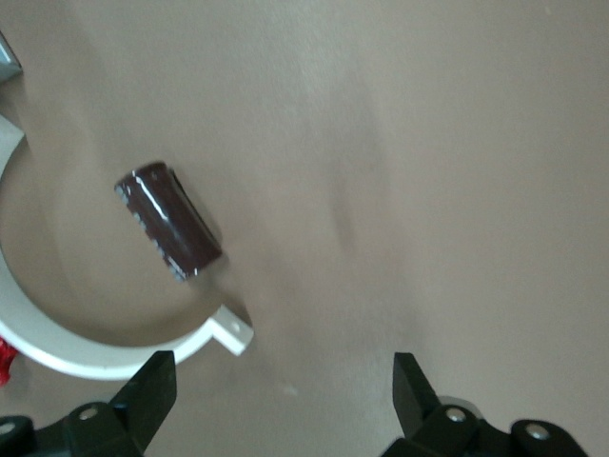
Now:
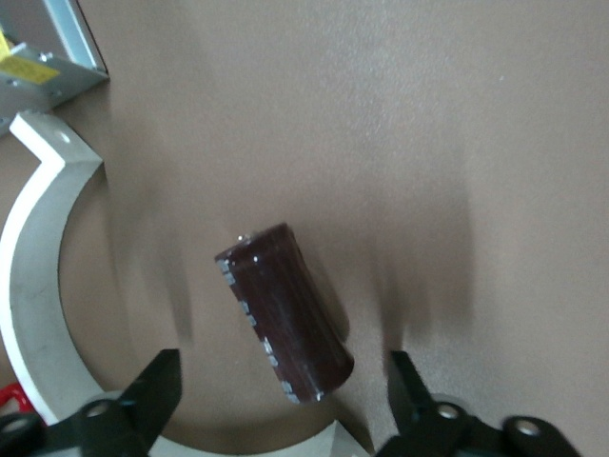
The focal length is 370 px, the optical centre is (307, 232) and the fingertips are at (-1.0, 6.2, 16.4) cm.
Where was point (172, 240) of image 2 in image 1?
[86, 186]
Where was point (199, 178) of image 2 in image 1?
[101, 139]
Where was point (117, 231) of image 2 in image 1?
[42, 185]
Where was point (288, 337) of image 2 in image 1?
[169, 233]
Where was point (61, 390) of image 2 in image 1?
[7, 309]
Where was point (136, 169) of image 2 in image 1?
[52, 137]
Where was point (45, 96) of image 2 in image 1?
out of view
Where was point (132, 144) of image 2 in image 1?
[47, 119]
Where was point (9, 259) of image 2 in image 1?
out of view
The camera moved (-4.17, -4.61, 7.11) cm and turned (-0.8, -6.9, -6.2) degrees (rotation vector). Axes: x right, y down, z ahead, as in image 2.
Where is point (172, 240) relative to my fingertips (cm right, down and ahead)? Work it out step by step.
Match in image 1: (86, 186)
Lens distortion: small
Corrected for the turn = (86, 186) rotated by (0.8, 6.9, 6.2) degrees = (148, 164)
Shift in y = 164 - 240 = -76 px
Pixels from centre = 164 - 232 = -68 px
Depth = (focal length * move down - pixels from centre * move ahead) / shift = (370 * (-4.61) - (-68) * 7.11) / (-76) = (-1705.7 - (-483.48)) / (-76) = -1222.22 / (-76) = 16.1 cm
Right of the camera = (x - centre x) * depth / focal length = (172 - 307) * 16.1 / 370 = -5.9 cm
Down from the camera = (y - centre y) * depth / focal length = (240 - 232) * 16.1 / 370 = 0.3 cm
From the fingertips = (right, down, depth) - fingertips = (-5.9, 0.3, 16.1) - (-1.0, 6.2, 16.4) = (-4.9, -5.9, -0.3) cm
If I closed now, would that point be between the fingertips? no
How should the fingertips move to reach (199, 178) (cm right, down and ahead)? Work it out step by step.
Match in image 1: (101, 139)
Lens distortion: small
Corrected for the turn = (101, 139) rotated by (0.8, 6.9, 6.2) degrees = (166, 120)
Shift in y = 120 - 178 = -58 px
Pixels from centre = 120 - 232 = -112 px
Depth = (focal length * move down - pixels from centre * move ahead) / shift = (370 * (-4.61) - (-112) * 7.11) / (-58) = (-1705.7 - (-796.32)) / (-58) = -909.38 / (-58) = 15.7 cm
Right of the camera = (x - centre x) * depth / focal length = (199 - 307) * 15.7 / 370 = -4.6 cm
Down from the camera = (y - centre y) * depth / focal length = (178 - 232) * 15.7 / 370 = -2.3 cm
From the fingertips = (right, down, depth) - fingertips = (-4.6, -2.3, 15.7) - (-1.0, 6.2, 16.4) = (-3.6, -8.5, -0.7) cm
If I closed now, would that point be between the fingertips? no
